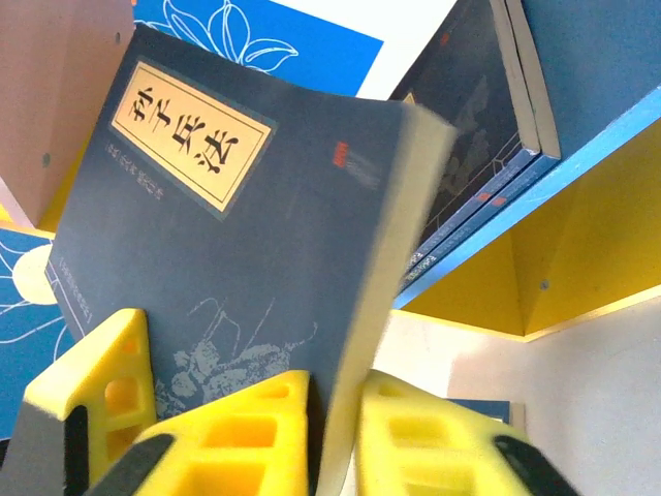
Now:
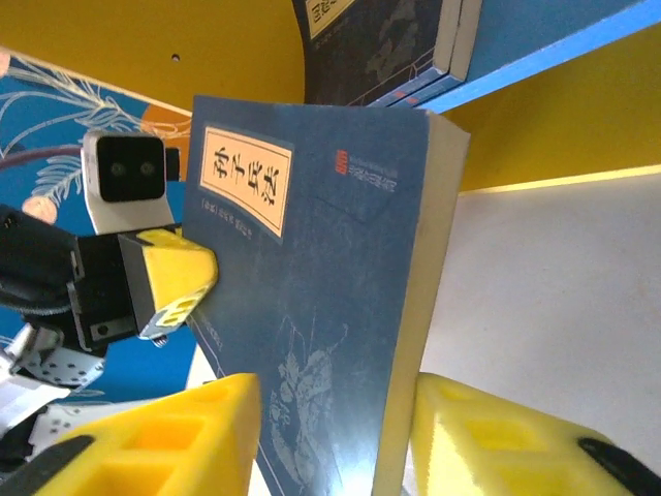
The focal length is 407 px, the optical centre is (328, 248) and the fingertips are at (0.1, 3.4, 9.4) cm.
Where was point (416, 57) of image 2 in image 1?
[497, 151]
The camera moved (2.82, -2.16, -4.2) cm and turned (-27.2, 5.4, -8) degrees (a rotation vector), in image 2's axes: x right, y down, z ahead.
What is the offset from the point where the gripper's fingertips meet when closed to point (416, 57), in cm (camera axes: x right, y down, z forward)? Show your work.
In image 1: (497, 151)
Lens distortion: small
With the camera's turn undone = (497, 151) rotated by (27.2, -5.4, 8) degrees = (519, -59)
Shift in y = -59 - 57 = -116 px
Pixels from centre = -59 - 248 = -307 px
Depth = (focal length × move down - pixels from centre × move ahead) / shift = (407 × (-2.16) - (-307) × (-4.2)) / (-116) = (-879.12 - 1289.4) / (-116) = -2168.52 / (-116) = 18.7 cm
Right of the camera = (x - centre x) × depth / focal length = (416 - 328) × 18.7 / 407 = 4.0 cm
Down from the camera = (y - centre y) × depth / focal length = (57 - 248) × 18.7 / 407 = -8.8 cm
From the fingertips = (right, down, depth) - fingertips = (4.0, -8.8, 18.7) - (0.1, 3.4, 9.4) = (3.9, -12.2, 9.3) cm
Between the fingers? no
